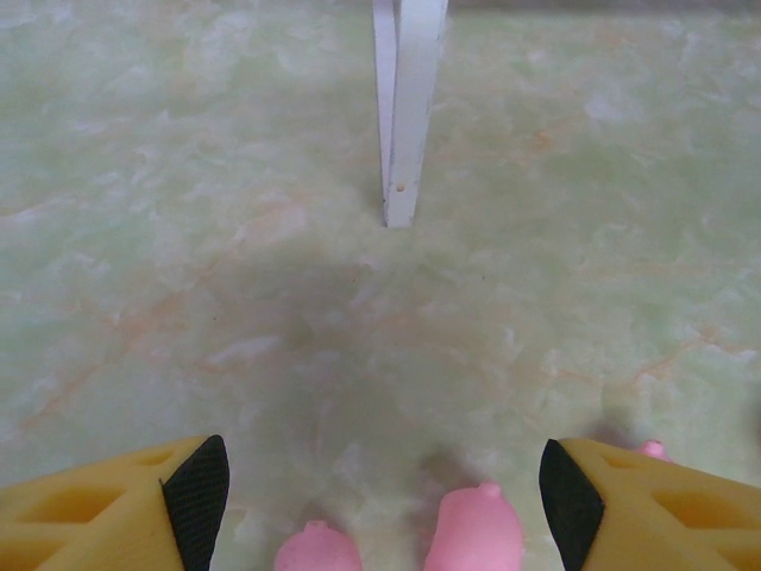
Operator: To line up with the gripper, should the pink pig toy near column 479, row 532 travel right or left across the picture?
A) left
B) right
Robot: A)
Operator: Quick one: in the image, is the white shelf leg near column 408, row 42 down or up from the pink pig toy near column 479, row 532?
A) down
B) up
Robot: B)
Operator: After a forward step of 0.1 meters, would the gripper's fingertips sit beyond the white shelf leg near column 408, row 42?
A) Yes
B) No
Robot: A)
